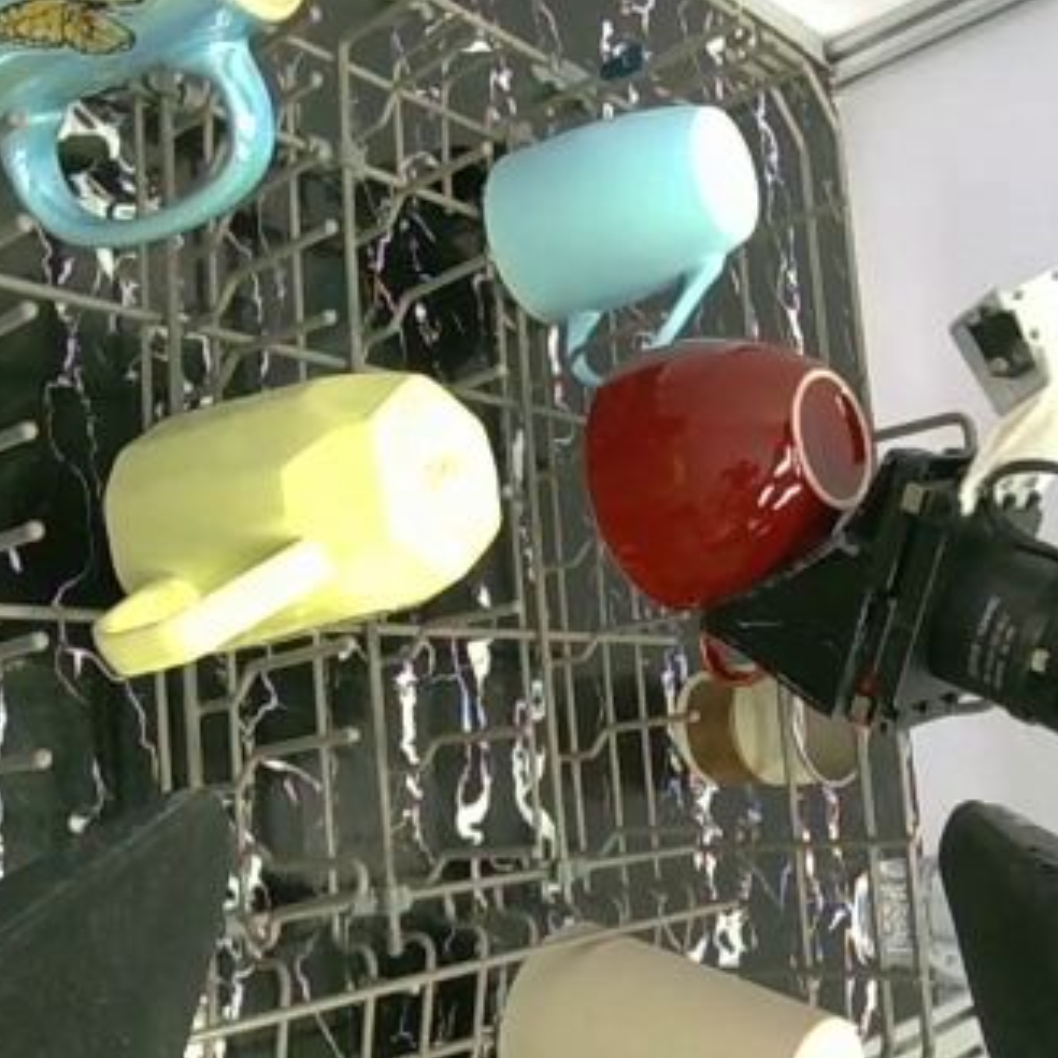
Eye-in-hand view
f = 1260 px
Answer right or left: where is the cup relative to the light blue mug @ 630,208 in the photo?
left
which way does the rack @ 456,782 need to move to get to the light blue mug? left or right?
right
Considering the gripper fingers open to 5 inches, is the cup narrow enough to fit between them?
Yep
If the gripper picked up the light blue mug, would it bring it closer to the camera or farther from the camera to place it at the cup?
closer
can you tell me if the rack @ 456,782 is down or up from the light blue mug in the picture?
down
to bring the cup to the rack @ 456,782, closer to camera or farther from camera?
farther
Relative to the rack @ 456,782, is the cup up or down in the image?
up
